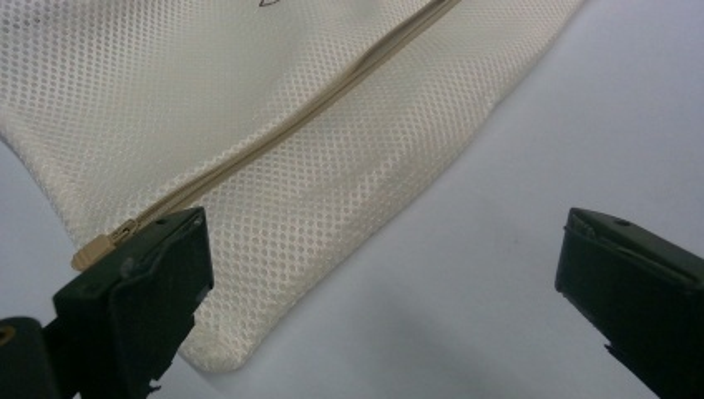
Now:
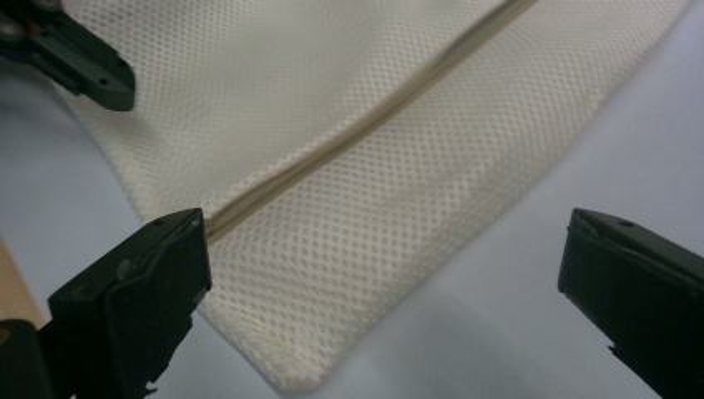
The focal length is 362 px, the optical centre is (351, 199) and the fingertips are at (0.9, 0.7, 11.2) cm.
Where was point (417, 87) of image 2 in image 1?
[336, 91]
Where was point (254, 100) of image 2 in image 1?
[182, 106]
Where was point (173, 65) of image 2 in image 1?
[98, 70]
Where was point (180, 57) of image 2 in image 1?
[106, 61]
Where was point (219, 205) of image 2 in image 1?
[144, 206]
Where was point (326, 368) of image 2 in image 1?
[247, 349]
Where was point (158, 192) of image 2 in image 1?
[83, 196]
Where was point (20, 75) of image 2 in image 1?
out of view
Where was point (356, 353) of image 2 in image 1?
[277, 333]
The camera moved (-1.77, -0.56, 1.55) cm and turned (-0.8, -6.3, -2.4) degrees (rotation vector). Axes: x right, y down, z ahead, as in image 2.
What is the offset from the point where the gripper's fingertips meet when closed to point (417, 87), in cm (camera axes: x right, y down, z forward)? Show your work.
Same point in image 1: (336, 91)
Lens distortion: small
With the camera's turn undone = (336, 91) rotated by (0.8, 6.3, 2.4) degrees = (381, 86)
Parallax in x = 381 - 417 = -36 px
Pixels from centre = 381 - 351 = 30 px
Depth = (focal length · move right - pixels from centre · move ahead) / parallax = (362 · (-1.77) - 30 · 1.55) / (-36) = (-640.74 - 46.5) / (-36) = -687.24 / (-36) = 19.1 cm
Right of the camera = (x - centre x) · depth / focal length = (417 - 351) · 19.1 / 362 = 3.5 cm
Down from the camera = (y - centre y) · depth / focal length = (87 - 199) · 19.1 / 362 = -5.9 cm
From the fingertips = (right, down, depth) - fingertips = (3.5, -5.9, 19.1) - (0.9, 0.7, 11.2) = (2.6, -6.6, 7.9) cm
Between the fingers? no
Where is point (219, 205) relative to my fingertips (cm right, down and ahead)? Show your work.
Same point in image 1: (144, 206)
Lens distortion: small
With the camera's turn undone = (144, 206) rotated by (0.8, 6.3, 2.4) degrees = (194, 193)
Parallax in x = 194 - 219 = -25 px
Pixels from centre = 194 - 351 = -157 px
Depth = (focal length · move right - pixels from centre · move ahead) / parallax = (362 · (-1.77) - (-157) · 1.55) / (-25) = (-640.74 - (-243.35)) / (-25) = -397.39 / (-25) = 15.9 cm
Right of the camera = (x - centre x) · depth / focal length = (219 - 351) · 15.9 / 362 = -5.8 cm
Down from the camera = (y - centre y) · depth / focal length = (205 - 199) · 15.9 / 362 = 0.3 cm
From the fingertips = (right, down, depth) - fingertips = (-5.8, 0.3, 15.9) - (0.9, 0.7, 11.2) = (-6.7, -0.4, 4.7) cm
Between the fingers? no
